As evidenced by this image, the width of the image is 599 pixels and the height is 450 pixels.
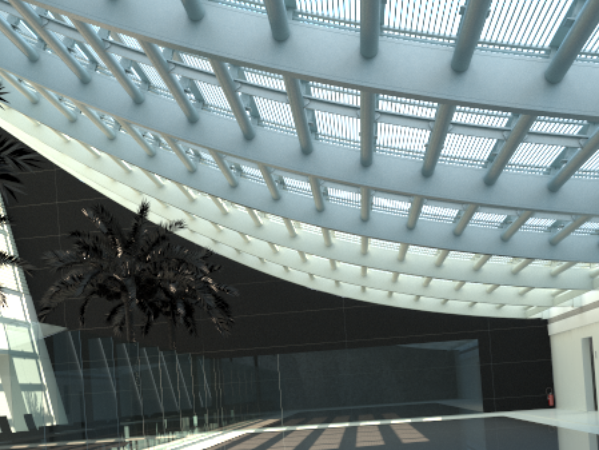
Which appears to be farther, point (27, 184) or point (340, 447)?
point (27, 184)

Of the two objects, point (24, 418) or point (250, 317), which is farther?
point (250, 317)

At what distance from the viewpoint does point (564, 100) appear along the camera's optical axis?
41.4 feet

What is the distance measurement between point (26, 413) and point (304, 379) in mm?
25111

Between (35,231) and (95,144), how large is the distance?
65.5 ft

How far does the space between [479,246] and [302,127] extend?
8.65 m

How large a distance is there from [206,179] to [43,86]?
6.38 metres

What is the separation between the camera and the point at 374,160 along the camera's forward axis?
18.8 metres

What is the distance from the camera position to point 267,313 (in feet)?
143

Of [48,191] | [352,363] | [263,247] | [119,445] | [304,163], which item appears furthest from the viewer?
[48,191]

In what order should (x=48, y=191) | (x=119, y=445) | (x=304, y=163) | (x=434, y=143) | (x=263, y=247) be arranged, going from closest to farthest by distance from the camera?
(x=434, y=143) < (x=304, y=163) < (x=119, y=445) < (x=263, y=247) < (x=48, y=191)

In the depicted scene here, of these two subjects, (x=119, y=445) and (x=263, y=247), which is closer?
(x=119, y=445)

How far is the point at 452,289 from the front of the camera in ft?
120

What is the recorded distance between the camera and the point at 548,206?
18568 millimetres

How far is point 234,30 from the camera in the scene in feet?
42.4

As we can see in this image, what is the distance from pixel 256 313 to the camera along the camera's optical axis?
143 feet

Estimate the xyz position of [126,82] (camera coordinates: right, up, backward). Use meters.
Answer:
(-2.64, 2.15, -17.87)

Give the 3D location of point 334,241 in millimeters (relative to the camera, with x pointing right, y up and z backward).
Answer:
(885, -445, -30922)

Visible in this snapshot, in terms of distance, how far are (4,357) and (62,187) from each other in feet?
94.3

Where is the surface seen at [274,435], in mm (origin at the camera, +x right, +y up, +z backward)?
(-743, -6368, -34916)

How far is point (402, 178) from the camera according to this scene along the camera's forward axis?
1875cm

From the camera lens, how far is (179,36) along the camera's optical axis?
12.9m

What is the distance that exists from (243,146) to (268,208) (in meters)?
6.08
